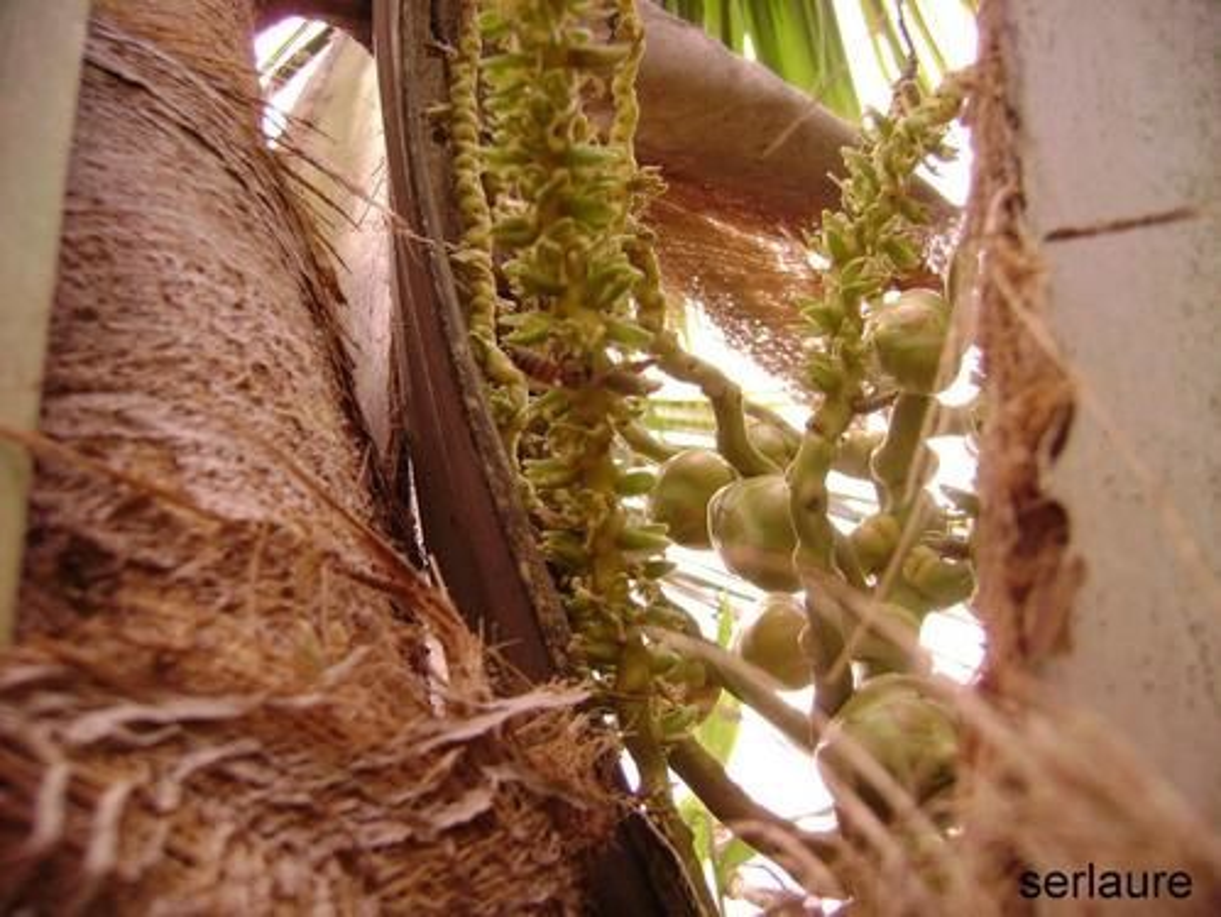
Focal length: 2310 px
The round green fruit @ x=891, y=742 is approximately 4.3cm in width.
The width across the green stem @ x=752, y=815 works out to 1.2cm.
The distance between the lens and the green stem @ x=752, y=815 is 76.1cm.
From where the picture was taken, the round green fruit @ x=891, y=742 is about 70.0cm away.
